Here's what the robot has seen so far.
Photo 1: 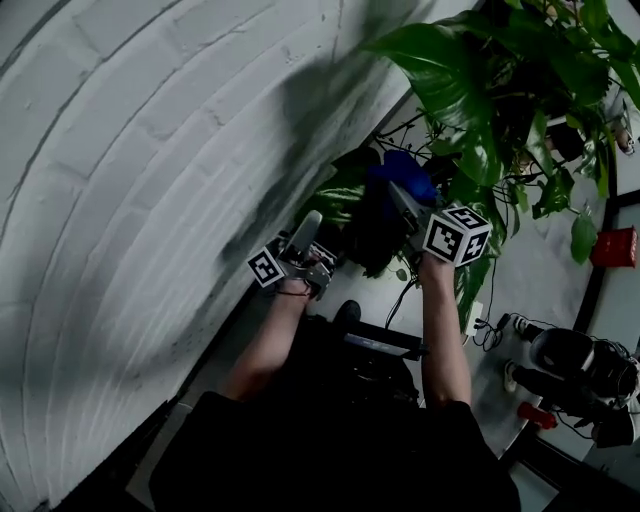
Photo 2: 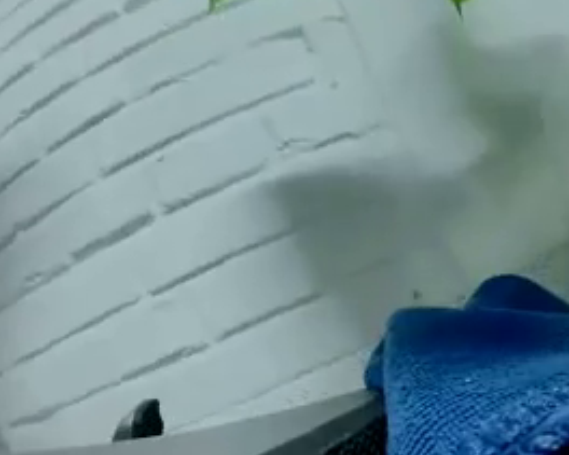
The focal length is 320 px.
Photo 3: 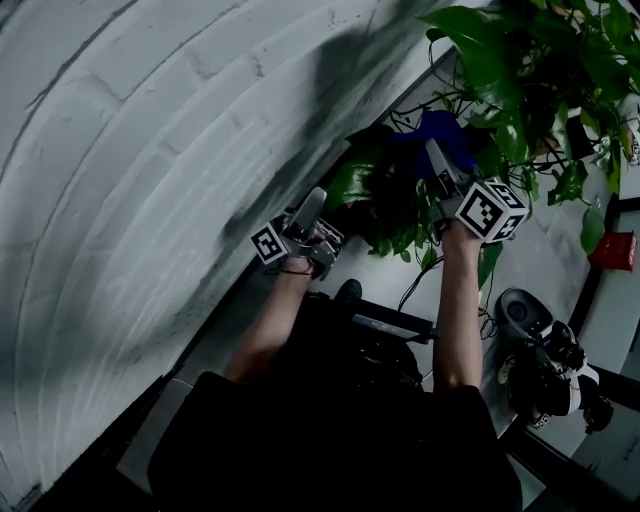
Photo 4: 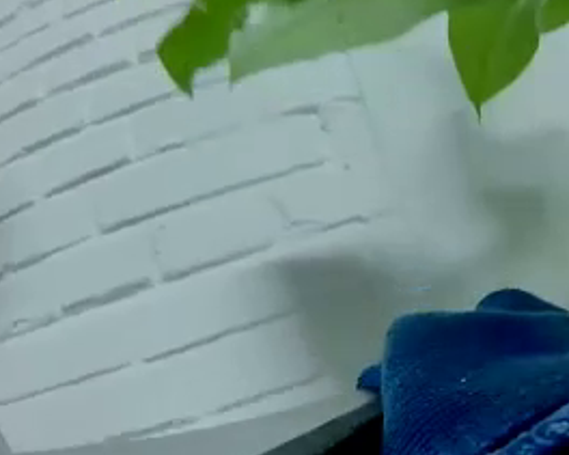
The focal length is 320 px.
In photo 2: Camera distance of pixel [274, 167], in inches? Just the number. 13.5
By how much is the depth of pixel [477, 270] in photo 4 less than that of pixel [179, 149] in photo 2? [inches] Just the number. 2.4
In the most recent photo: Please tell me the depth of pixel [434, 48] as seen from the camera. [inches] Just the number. 14.0
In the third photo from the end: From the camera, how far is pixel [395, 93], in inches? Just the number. 12.6
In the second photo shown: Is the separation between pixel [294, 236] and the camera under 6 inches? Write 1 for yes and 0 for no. 0
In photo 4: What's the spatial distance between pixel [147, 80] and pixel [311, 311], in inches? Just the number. 12.9
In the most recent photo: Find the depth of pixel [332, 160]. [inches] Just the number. 13.7
